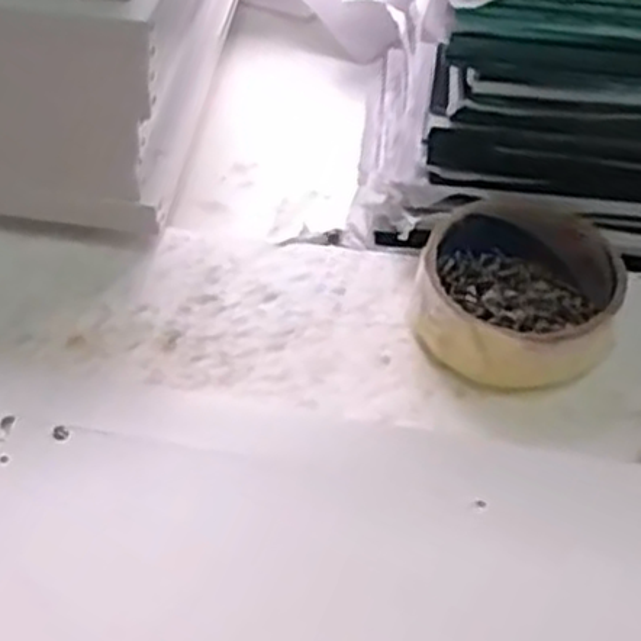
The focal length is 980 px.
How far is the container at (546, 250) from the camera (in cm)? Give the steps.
Edge pixels: (410, 298), (625, 298)
Real size ~ 9.4 cm
Size in pixels = 625 - 410 = 215 px
Depth = focal length * real size / size in pixels = 980 * 9.4 / 215 = 42.8 cm
